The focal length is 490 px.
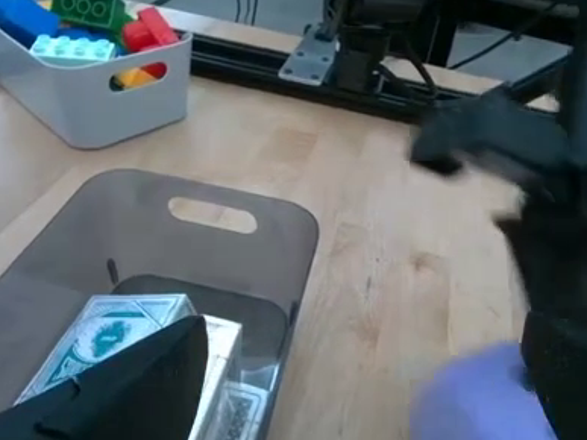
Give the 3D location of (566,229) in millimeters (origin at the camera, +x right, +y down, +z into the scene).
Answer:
(107, 4, 187)

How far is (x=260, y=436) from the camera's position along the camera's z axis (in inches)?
9.87

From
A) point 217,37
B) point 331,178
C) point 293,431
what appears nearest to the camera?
point 293,431

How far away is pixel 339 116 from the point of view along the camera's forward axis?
0.546 m

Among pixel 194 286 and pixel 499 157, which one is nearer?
pixel 499 157

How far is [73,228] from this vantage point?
0.940ft

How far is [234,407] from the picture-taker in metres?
0.252

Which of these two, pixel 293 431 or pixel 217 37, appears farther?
pixel 217 37

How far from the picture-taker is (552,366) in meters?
0.091

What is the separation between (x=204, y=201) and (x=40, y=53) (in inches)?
9.07

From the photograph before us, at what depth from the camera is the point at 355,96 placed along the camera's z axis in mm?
548

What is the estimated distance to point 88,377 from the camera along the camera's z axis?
0.248 ft

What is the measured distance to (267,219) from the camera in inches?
11.73

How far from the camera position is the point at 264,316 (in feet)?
1.067

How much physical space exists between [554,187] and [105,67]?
0.358m

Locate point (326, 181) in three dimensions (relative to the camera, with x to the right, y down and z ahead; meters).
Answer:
(0.031, -0.035, 0.450)

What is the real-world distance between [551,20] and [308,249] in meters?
0.675

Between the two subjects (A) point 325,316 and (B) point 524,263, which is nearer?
(B) point 524,263

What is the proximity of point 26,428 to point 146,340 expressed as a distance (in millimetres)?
32

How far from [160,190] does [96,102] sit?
0.168 metres

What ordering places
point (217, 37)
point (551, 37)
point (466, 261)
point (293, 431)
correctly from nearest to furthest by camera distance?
point (293, 431), point (466, 261), point (217, 37), point (551, 37)

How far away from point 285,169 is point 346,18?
0.183 m

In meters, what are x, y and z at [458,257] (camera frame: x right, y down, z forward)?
(0.134, 0.030, 0.390)
